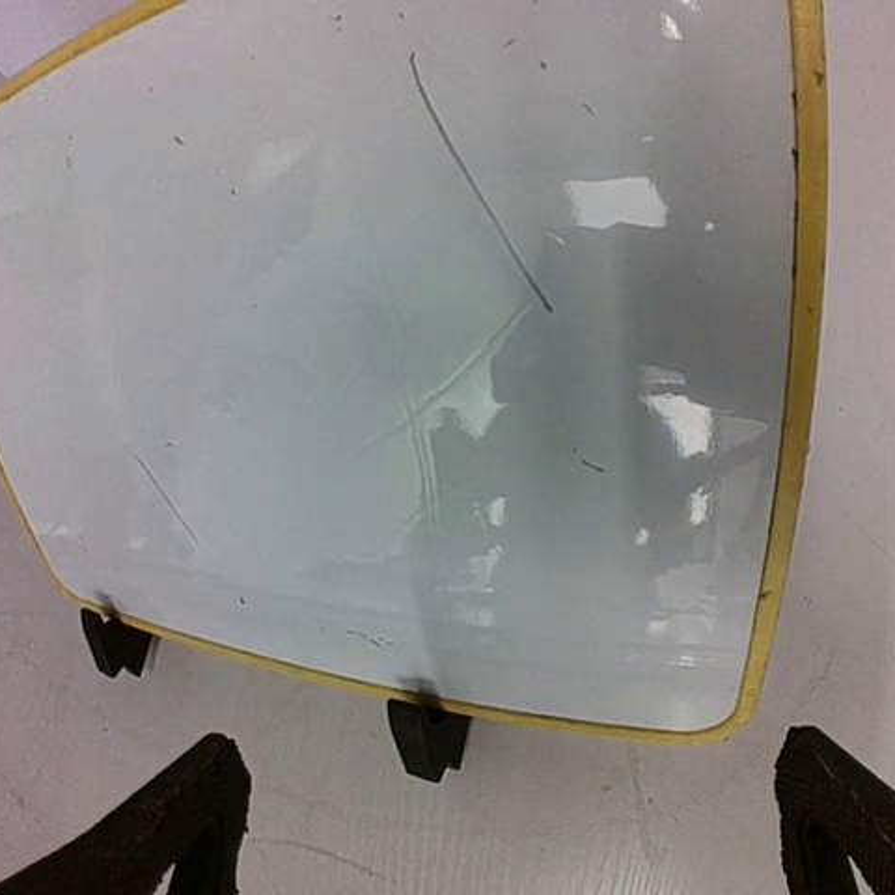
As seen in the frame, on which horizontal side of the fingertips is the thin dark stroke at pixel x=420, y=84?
left
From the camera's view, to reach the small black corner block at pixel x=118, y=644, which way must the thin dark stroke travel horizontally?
left
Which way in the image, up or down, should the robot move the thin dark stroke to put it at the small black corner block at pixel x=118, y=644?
down
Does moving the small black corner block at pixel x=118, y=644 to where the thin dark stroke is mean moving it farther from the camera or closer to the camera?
closer
